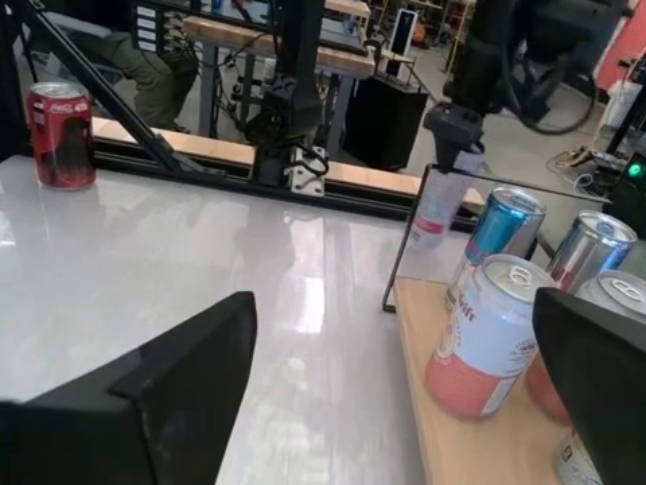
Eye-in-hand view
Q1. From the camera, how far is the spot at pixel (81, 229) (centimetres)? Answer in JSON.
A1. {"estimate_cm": 52.3}

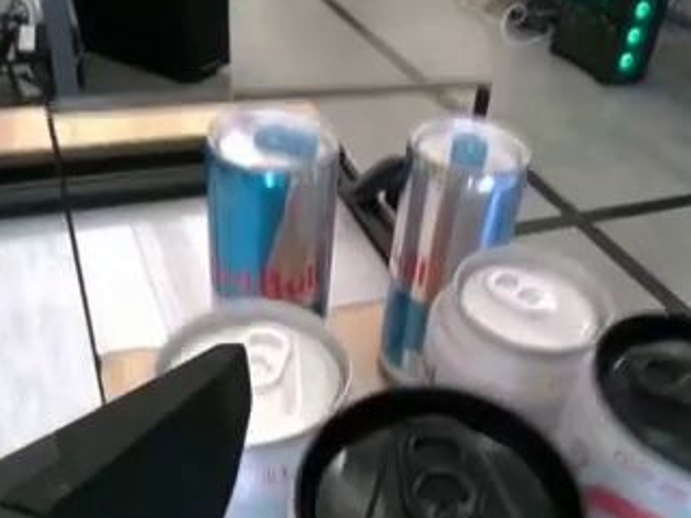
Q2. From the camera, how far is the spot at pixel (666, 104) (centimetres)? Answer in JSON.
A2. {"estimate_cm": 294.0}

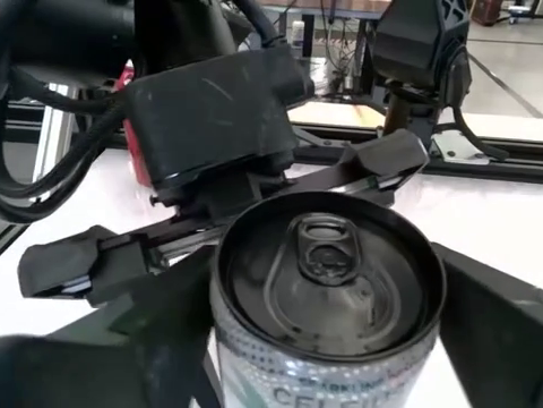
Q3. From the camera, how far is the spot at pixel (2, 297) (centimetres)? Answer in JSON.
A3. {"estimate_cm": 26.6}

